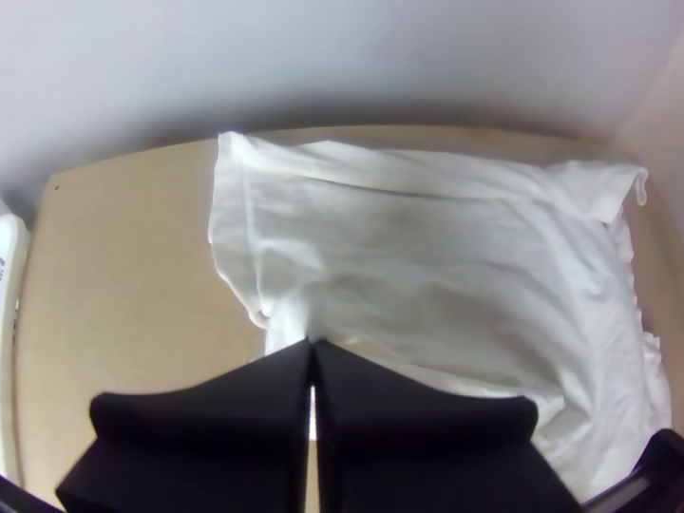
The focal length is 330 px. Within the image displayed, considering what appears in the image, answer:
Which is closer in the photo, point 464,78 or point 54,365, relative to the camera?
point 54,365

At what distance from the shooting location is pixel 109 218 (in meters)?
0.279

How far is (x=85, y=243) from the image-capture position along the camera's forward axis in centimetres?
26.2

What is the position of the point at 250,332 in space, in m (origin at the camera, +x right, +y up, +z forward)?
(-0.072, -0.060, 0.249)

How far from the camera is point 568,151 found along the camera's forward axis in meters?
0.458

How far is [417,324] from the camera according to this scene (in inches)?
10.61

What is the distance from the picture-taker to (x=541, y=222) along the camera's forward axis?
35.2 cm

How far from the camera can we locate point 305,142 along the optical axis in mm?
358

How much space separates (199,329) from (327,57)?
464 mm

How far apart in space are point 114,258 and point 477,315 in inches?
13.73

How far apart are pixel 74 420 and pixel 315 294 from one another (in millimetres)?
245

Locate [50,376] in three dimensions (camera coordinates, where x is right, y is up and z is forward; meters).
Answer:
(-0.263, -0.110, 0.195)

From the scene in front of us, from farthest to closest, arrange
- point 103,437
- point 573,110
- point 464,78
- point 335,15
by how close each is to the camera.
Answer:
point 573,110
point 464,78
point 335,15
point 103,437

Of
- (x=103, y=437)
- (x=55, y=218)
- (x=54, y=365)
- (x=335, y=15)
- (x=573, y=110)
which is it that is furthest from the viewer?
(x=573, y=110)

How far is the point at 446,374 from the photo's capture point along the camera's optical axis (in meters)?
0.246

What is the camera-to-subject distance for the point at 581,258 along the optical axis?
0.329 metres

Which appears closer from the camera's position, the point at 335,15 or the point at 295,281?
the point at 295,281

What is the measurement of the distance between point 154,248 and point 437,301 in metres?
0.266

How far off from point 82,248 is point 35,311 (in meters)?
0.086

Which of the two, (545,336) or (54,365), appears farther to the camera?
(545,336)

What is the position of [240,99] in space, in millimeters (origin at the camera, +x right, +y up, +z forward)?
(-173, 279, 511)

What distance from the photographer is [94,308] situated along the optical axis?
235 mm

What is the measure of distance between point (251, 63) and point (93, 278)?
0.406 metres
